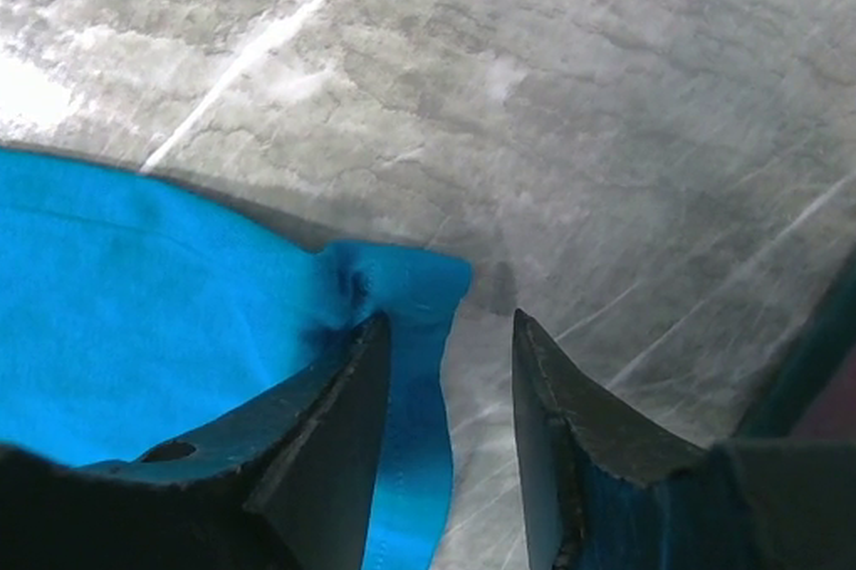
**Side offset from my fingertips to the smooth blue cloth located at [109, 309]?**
7.1cm left.

